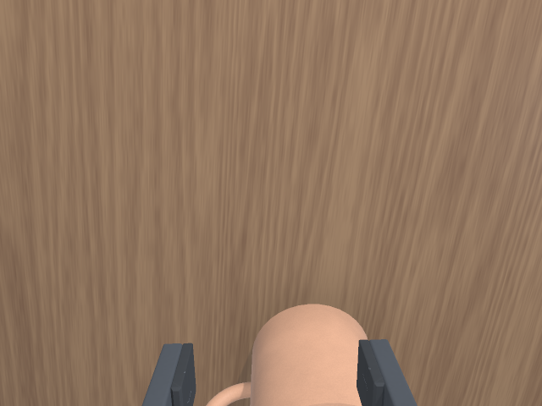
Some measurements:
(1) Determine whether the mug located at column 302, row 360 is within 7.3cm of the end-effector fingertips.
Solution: no
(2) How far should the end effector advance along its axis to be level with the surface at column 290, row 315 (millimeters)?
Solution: 184
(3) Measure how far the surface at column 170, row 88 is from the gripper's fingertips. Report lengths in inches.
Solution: 8.0
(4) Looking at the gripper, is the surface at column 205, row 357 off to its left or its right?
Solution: left
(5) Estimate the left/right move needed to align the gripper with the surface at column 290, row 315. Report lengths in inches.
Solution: 0.6 to the right
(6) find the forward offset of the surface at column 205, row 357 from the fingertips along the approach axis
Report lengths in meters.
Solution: 0.194
